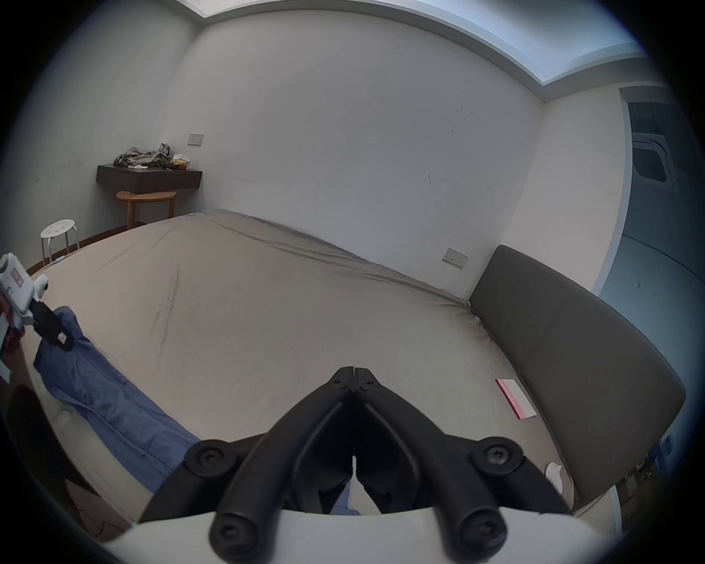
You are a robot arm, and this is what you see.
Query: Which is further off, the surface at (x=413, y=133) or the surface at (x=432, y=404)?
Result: surface at (x=413, y=133)
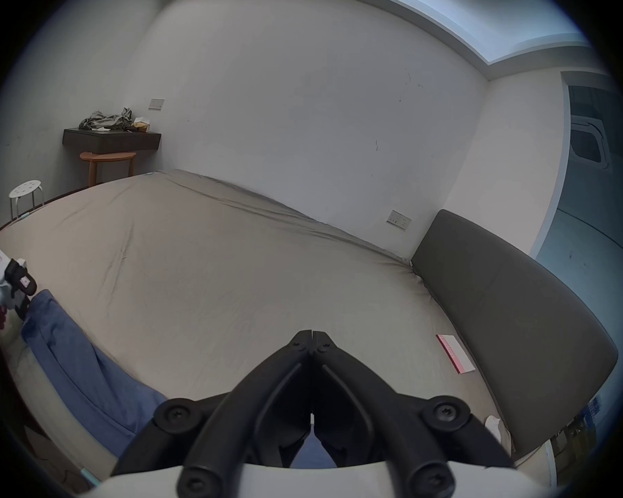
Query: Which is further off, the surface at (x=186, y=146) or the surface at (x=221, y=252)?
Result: surface at (x=186, y=146)
